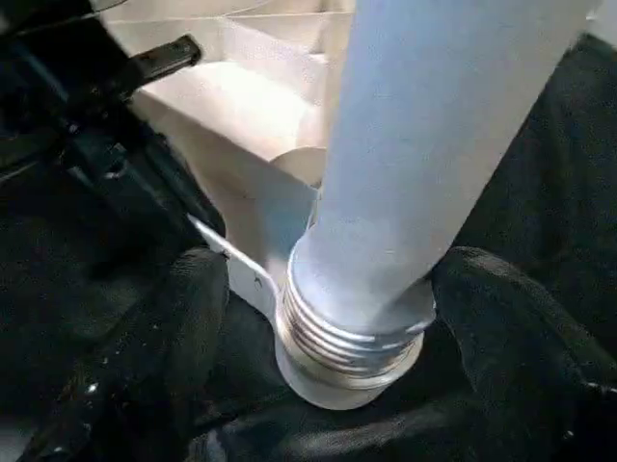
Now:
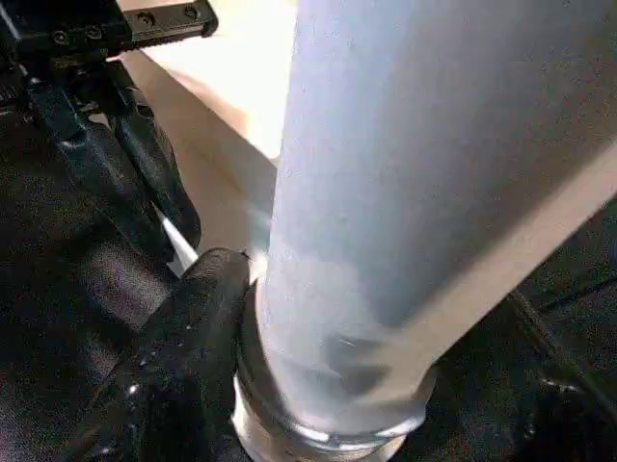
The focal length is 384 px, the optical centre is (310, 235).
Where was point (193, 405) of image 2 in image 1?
on the gripper
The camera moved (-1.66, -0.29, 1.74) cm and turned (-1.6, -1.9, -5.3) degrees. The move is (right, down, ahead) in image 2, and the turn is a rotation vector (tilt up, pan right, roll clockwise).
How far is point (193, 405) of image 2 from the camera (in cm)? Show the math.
Match in image 1: it moves with the camera, so can't triangulate
Depth: about 6.2 cm
